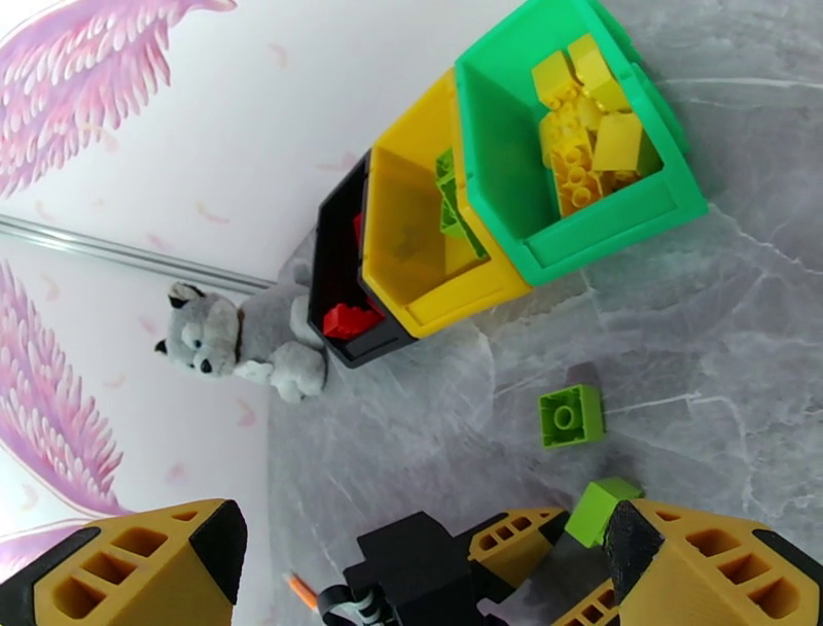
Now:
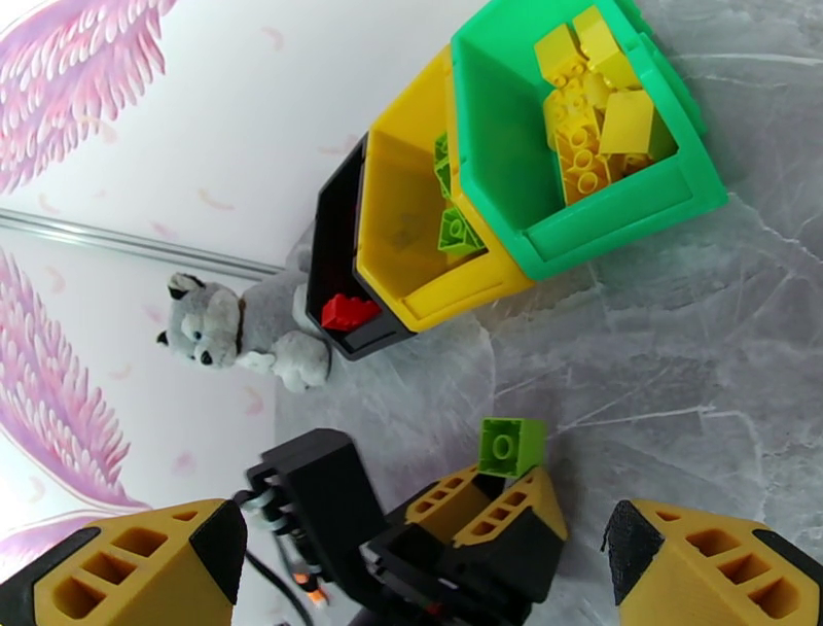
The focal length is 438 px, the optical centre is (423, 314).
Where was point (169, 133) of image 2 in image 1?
[170, 144]
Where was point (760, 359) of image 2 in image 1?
[740, 349]
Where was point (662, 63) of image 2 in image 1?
[650, 90]
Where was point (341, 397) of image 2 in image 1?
[338, 406]
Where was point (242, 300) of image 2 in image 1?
[240, 310]
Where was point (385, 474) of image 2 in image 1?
[385, 477]
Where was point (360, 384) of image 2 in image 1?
[358, 392]
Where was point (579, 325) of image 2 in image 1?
[574, 327]
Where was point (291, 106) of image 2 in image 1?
[292, 122]
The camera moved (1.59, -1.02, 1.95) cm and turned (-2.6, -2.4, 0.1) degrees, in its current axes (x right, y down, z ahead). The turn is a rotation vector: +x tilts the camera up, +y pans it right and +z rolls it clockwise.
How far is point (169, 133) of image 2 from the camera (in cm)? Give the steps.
Same point in image 1: (170, 144)
Lens distortion: too large to triangulate
Depth ≈ 49.6 cm
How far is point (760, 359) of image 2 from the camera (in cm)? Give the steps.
Same point in image 1: (740, 349)
Lens distortion: too large to triangulate
Depth ≈ 14.4 cm
